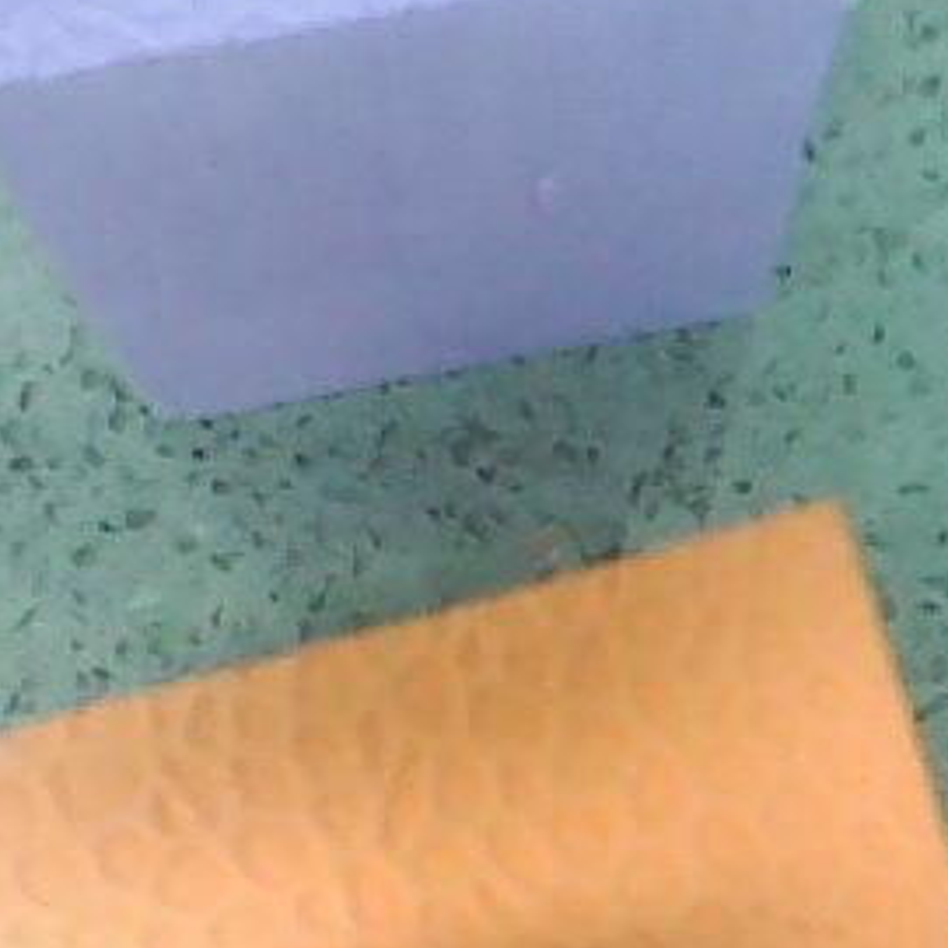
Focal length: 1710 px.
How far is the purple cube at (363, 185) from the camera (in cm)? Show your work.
True size ≈ 6.2 cm
Edge pixels: (8, 185), (795, 185)
Apparent size = 795 - 8 = 787 px
Distance from the camera = focal length · true size / apparent size = 1710 · 6.2 / 787 = 13.5 cm
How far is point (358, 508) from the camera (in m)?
0.164
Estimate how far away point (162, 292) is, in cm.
14.0
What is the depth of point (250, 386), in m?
0.161
